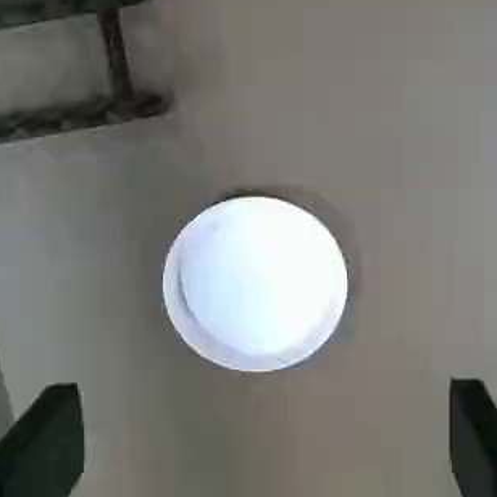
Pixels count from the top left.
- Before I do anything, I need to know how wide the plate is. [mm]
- 190 millimeters.
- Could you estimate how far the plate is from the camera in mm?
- 645 millimeters.
